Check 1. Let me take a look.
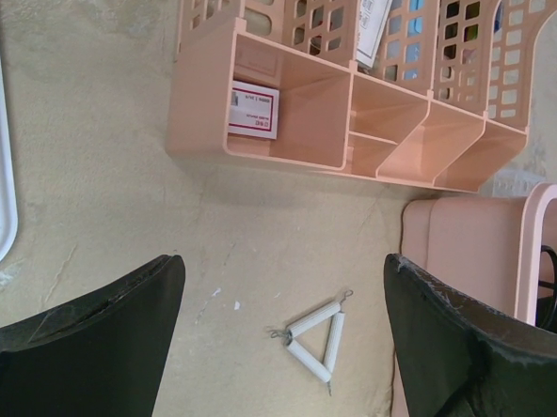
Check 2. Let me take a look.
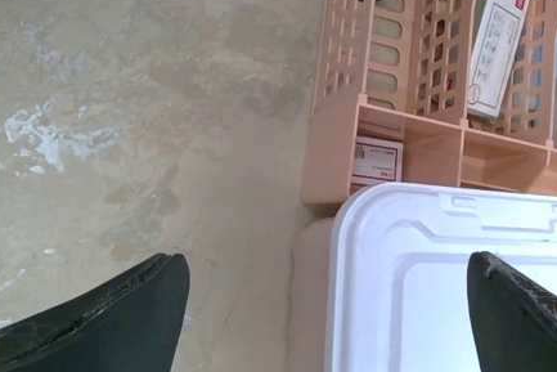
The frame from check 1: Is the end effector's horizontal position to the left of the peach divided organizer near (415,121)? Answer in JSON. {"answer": true}
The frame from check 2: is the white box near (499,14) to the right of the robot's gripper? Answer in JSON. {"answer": true}
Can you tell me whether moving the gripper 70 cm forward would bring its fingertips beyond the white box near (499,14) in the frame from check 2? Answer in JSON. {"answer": true}
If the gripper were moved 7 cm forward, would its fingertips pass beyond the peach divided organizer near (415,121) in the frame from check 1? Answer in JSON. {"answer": false}
